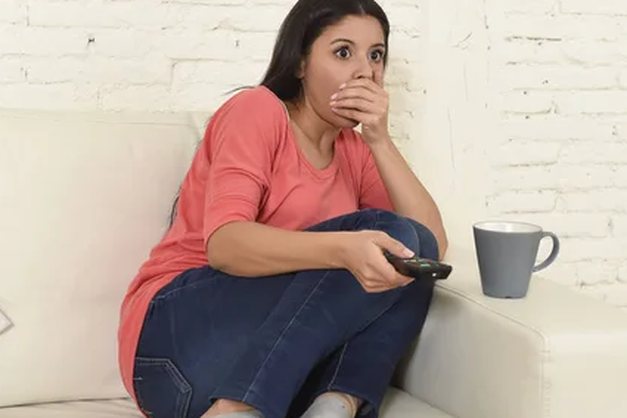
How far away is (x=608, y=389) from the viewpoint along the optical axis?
5.14ft

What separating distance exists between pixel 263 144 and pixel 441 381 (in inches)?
19.2

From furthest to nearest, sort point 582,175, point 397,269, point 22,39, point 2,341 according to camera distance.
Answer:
point 582,175, point 22,39, point 2,341, point 397,269

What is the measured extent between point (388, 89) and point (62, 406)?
3.44ft

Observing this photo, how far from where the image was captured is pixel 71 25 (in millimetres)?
2264

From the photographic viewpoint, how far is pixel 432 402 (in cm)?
185

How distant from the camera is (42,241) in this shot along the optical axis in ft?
6.25

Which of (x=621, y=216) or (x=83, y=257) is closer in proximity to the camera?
(x=83, y=257)

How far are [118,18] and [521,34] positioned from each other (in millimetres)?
921

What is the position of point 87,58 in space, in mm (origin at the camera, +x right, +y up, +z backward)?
(-458, 305, -2280)

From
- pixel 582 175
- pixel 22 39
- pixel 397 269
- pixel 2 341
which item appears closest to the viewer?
pixel 397 269

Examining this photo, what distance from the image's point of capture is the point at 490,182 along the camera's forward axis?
2584mm

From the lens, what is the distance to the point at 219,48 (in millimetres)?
2361

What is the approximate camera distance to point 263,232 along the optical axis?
66.6 inches

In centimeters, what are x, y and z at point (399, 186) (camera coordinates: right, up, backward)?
(15, 4, -199)

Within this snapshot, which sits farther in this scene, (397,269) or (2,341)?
(2,341)

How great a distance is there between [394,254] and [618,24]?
1308mm

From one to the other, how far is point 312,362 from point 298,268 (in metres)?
0.15

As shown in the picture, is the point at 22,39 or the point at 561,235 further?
the point at 561,235

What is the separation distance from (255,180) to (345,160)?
0.31 metres

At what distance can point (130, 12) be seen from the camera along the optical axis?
90.4 inches

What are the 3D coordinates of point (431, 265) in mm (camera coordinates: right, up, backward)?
(165, -78, -1556)

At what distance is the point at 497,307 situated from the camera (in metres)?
1.69
